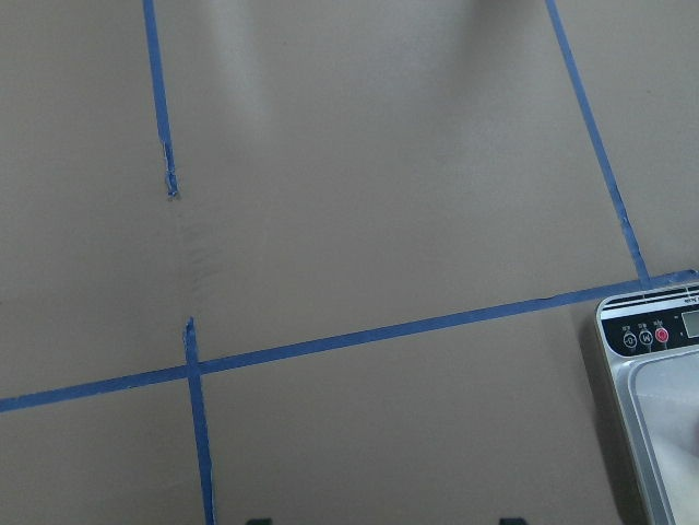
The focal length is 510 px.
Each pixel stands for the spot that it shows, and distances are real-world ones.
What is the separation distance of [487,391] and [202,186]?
298 mm

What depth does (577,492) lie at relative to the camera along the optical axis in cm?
40.8

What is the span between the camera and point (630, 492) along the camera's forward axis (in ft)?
1.35

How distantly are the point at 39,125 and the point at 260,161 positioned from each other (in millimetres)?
194

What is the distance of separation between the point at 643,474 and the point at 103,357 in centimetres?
43.2

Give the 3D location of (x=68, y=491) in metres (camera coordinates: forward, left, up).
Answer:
(0.376, 0.209, -0.168)

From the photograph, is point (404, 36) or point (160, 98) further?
point (404, 36)

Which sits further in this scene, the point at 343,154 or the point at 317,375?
the point at 343,154

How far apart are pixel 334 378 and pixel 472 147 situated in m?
0.25

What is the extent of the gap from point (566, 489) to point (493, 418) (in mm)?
79

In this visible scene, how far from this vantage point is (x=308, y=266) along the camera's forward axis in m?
0.43

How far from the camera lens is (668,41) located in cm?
52.6

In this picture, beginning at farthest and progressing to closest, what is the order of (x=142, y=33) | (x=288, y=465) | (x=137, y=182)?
(x=142, y=33) → (x=137, y=182) → (x=288, y=465)

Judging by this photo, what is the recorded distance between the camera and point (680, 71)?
1.699 ft

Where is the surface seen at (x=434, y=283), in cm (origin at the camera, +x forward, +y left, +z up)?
(44.0, -7.3, -1.6)

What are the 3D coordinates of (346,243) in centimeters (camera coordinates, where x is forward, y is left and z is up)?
(44.2, 0.3, 1.9)

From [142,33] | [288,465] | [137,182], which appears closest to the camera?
[288,465]

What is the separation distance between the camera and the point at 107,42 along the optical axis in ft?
1.53

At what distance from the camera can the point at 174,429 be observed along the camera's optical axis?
393 millimetres

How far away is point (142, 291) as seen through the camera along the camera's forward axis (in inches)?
16.38

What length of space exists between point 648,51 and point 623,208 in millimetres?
180

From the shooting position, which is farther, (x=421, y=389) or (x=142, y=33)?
(x=142, y=33)

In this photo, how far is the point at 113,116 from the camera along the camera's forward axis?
0.45 meters
